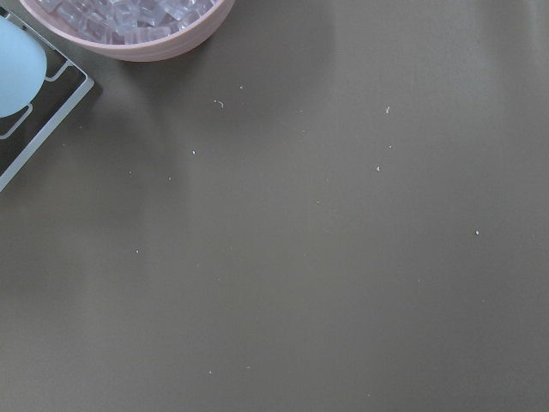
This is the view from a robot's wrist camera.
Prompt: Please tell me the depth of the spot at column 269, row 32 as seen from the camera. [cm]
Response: 39.5 cm

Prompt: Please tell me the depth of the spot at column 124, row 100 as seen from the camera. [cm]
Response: 39.1 cm

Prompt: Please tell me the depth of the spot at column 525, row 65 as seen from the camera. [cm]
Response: 39.4 cm

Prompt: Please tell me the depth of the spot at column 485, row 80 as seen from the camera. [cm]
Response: 39.3 cm

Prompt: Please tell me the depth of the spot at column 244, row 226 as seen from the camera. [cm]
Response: 38.4 cm

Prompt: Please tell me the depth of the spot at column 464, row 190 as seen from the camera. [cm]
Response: 38.6 cm

